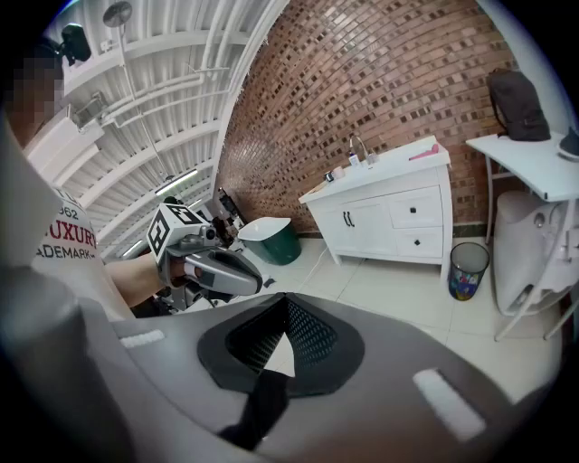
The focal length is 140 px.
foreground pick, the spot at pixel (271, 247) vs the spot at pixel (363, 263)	the spot at pixel (363, 263)
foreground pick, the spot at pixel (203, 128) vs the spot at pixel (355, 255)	the spot at pixel (355, 255)
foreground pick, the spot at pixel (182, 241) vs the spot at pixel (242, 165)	the spot at pixel (182, 241)
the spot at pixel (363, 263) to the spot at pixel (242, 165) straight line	265.2 cm
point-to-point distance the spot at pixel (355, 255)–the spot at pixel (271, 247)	108.2 cm
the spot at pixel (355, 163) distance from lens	103.3 cm
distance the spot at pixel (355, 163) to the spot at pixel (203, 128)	295.1 cm
